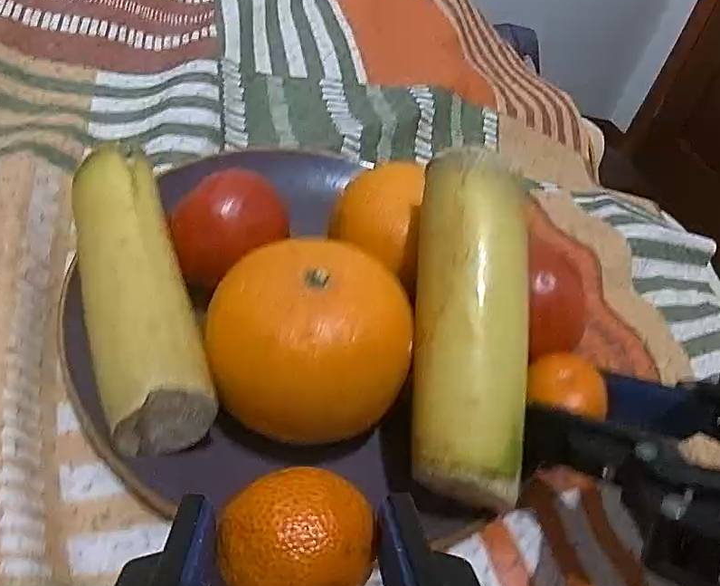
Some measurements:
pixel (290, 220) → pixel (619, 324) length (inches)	6.6
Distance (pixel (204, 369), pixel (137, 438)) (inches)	1.1
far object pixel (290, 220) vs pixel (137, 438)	pixel (290, 220)
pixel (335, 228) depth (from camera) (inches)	8.4
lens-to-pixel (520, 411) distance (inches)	6.2
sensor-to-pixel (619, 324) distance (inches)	10.3
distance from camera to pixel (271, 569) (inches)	4.1
